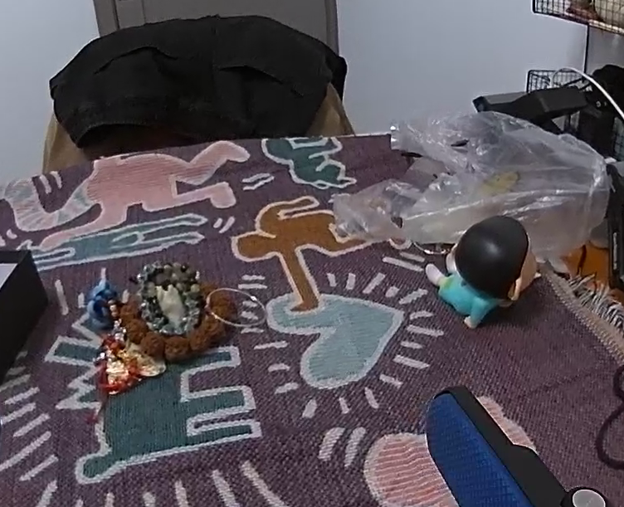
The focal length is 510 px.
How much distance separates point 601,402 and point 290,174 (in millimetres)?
443

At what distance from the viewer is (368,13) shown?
5.215ft

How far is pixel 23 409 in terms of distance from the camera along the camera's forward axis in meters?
0.327

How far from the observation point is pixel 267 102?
0.789 m

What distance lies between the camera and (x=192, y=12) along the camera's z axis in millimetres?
1660

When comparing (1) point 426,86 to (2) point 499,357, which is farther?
(1) point 426,86

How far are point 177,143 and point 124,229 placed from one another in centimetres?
34.4

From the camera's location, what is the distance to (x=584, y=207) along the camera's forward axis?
398 mm

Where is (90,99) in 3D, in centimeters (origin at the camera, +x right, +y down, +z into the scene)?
(-34.8, -25.0, 73.9)

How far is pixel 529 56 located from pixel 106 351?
3.228 ft

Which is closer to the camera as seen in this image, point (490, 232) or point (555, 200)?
point (490, 232)

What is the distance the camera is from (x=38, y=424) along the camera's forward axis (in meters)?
0.316

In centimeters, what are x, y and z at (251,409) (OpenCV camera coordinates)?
(-4.0, 10.8, 34.2)

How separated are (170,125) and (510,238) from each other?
0.617 metres

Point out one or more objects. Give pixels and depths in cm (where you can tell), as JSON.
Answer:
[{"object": "black jacket", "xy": [197, 85], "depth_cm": 80.4}, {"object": "clear plastic bag", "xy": [476, 176]}]

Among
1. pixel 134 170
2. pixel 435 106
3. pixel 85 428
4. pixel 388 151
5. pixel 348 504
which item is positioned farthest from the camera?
pixel 435 106

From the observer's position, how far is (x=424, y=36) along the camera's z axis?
1.323 metres

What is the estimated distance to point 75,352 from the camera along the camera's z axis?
0.382 meters
